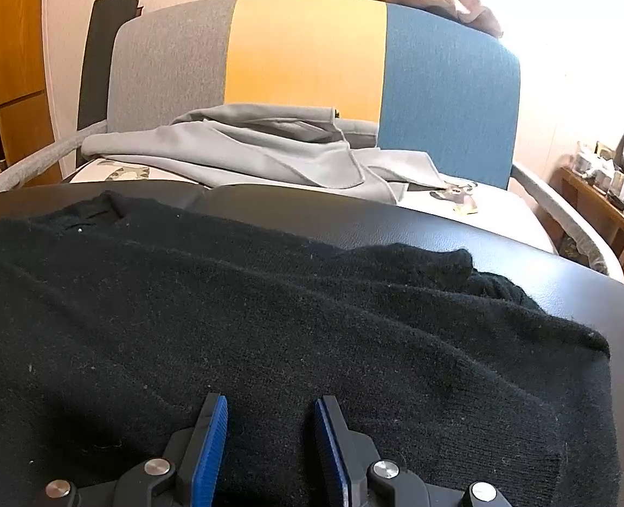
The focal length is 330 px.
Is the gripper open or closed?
The gripper is open, with a gap between its two fingers.
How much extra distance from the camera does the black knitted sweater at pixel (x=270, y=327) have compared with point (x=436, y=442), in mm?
about 34 millimeters
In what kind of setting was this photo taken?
Indoors, in a furnished room.
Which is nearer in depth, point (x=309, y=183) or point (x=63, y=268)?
point (x=63, y=268)
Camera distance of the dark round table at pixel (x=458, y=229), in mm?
about 309 millimeters
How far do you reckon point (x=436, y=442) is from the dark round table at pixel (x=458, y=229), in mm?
about 251 millimeters
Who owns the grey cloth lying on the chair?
The photo cannot show who owns it.
